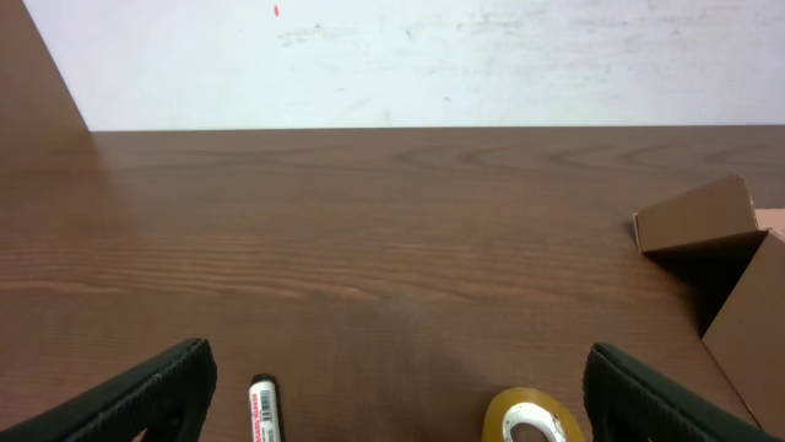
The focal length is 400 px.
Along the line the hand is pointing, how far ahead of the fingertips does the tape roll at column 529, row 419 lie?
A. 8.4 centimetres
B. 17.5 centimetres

A

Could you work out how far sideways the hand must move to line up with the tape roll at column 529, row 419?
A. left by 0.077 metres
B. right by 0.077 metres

B

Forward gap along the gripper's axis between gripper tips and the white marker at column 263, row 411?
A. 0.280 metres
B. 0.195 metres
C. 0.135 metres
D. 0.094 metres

D

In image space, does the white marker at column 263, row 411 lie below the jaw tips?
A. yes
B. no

A

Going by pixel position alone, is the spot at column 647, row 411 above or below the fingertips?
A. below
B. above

A

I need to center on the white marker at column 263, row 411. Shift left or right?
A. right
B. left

B

